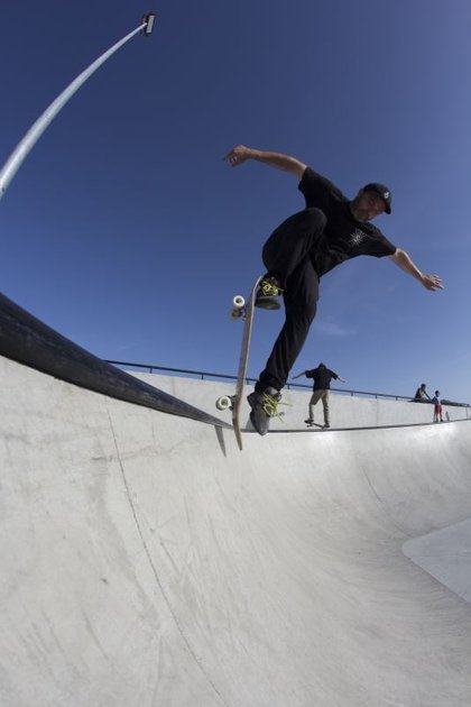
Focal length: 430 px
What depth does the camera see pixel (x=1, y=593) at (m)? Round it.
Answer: 0.75
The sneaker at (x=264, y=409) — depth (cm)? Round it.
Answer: 192
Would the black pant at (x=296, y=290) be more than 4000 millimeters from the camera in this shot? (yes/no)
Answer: no
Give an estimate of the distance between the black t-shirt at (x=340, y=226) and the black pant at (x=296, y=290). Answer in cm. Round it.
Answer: 41
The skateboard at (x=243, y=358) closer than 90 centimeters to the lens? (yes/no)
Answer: no
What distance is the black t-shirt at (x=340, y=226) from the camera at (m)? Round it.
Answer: 2.09
